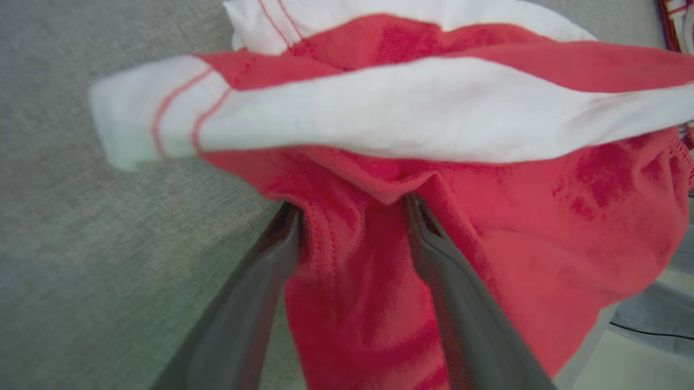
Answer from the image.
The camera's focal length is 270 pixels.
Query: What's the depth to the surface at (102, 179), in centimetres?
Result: 7.6 cm
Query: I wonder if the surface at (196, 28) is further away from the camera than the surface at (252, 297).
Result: yes
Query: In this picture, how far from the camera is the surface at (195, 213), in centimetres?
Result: 8.5 cm
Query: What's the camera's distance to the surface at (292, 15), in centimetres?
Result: 9.0 cm
